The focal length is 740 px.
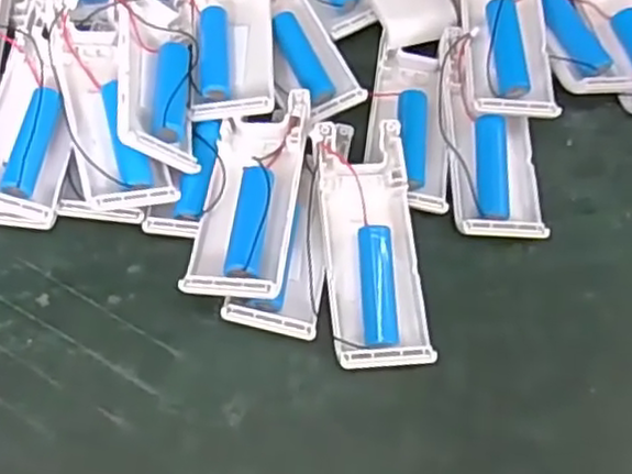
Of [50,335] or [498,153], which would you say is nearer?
[50,335]

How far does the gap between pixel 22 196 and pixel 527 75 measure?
233mm

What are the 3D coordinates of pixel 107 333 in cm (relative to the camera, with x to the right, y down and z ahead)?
(-8.6, 4.0, 30.3)

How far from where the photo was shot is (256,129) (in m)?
0.34

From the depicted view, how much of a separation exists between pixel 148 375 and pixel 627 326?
0.21 meters

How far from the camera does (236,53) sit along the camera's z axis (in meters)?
0.35

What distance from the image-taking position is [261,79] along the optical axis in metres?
0.34

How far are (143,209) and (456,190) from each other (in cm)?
14.4

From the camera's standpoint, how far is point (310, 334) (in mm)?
310

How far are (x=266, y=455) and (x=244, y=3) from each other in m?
0.21

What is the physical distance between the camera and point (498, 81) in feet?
1.15

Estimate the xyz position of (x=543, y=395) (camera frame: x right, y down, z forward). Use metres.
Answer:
(0.092, 0.064, 0.324)

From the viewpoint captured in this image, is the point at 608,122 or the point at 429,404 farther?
the point at 608,122

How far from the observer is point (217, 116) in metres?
0.33

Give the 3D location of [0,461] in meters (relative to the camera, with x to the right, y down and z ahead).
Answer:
(-0.119, 0.085, 0.278)

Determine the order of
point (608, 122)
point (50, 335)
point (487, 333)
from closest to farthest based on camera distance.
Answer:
point (50, 335)
point (487, 333)
point (608, 122)

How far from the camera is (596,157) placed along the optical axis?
37.8cm

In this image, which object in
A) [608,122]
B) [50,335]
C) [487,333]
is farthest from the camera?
[608,122]

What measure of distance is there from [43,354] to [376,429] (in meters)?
0.14

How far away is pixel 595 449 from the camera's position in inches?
12.54

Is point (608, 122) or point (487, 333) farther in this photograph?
point (608, 122)

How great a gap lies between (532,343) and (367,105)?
131 millimetres

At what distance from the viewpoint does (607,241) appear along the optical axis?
36.1 cm
